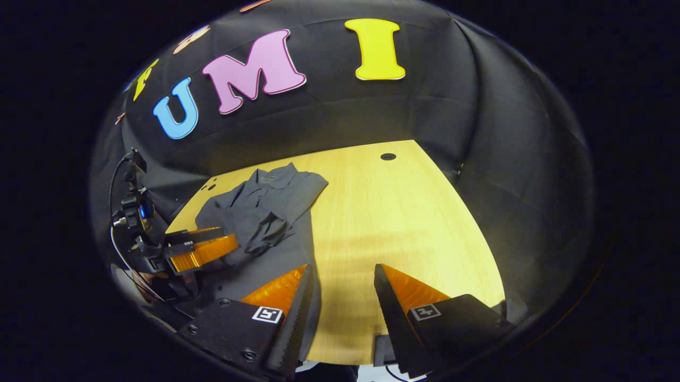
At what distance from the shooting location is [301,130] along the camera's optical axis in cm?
59.2

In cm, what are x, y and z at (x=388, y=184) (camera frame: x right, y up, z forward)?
(12.4, 3.2, 43.3)

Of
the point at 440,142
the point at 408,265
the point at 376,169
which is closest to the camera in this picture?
the point at 408,265

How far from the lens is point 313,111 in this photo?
0.523m

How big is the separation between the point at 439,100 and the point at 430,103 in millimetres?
42

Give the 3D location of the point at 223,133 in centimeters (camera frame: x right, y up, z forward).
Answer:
(-48.2, 29.1, 53.7)

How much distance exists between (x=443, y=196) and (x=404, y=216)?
123mm

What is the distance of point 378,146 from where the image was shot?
638mm

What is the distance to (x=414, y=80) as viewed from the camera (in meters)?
0.411

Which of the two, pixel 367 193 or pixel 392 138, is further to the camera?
pixel 392 138

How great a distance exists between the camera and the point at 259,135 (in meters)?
0.585

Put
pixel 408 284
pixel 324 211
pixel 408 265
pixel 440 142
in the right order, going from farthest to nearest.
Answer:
pixel 440 142, pixel 324 211, pixel 408 265, pixel 408 284

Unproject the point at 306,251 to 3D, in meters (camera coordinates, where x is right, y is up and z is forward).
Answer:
(-0.064, -0.117, 0.297)

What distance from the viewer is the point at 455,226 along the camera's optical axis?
0.276 metres

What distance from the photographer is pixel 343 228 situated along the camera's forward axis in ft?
1.114

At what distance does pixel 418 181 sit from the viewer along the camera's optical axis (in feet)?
1.365

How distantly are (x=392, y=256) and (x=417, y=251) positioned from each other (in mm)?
45

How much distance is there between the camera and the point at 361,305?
20.2 centimetres

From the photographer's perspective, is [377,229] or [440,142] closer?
[377,229]

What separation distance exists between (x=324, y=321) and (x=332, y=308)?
0.028 meters

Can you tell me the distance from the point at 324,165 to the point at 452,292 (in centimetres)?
55.0

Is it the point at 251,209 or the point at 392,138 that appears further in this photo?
the point at 392,138

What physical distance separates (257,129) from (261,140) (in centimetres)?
6.3
